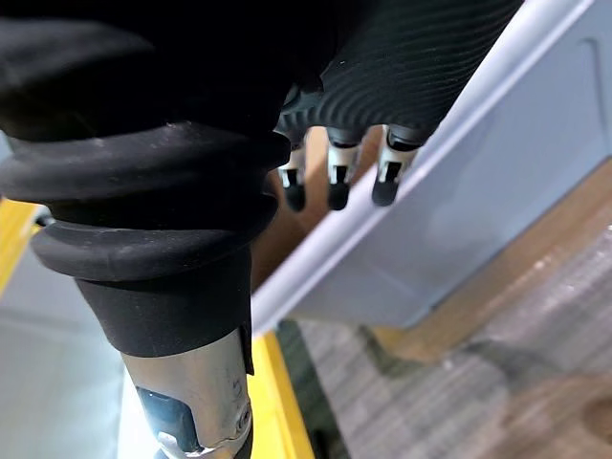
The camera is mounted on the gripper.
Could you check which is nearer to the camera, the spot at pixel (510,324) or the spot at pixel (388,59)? the spot at pixel (388,59)
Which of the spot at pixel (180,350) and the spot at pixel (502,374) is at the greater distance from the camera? the spot at pixel (502,374)
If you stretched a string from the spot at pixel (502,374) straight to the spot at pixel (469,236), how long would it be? 0.249 m
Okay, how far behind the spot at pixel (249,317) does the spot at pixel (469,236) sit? 0.353 m
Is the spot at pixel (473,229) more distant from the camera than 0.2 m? yes
